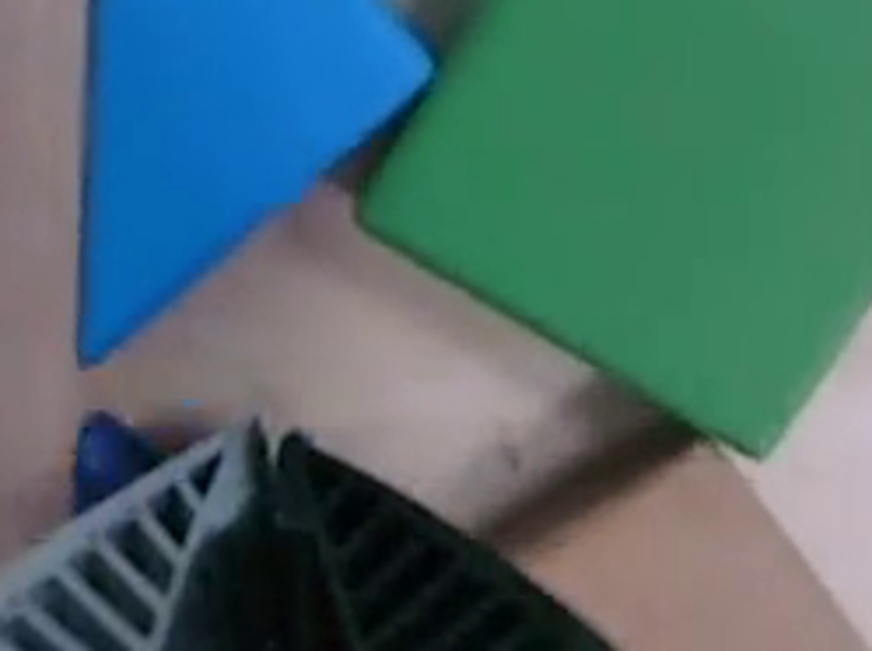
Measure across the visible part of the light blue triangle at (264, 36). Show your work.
True size ≈ 2.4 cm
Edges: (91, 31), (427, 42)
Apparent size = √((427 − 91)² + (42 − 31)²) = 336 px
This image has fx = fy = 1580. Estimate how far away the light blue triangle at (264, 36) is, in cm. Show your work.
Depth = focal length × true size / apparent size = 1580 × 2.4 / 336 = 11.3 cm
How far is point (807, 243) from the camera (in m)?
0.11
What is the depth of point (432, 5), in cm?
11.7
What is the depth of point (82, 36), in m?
0.12
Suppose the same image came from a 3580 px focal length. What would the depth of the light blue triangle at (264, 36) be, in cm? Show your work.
Depth = focal length × true size / apparent size = 3580 × 2.4 / 336 = 25.6 cm
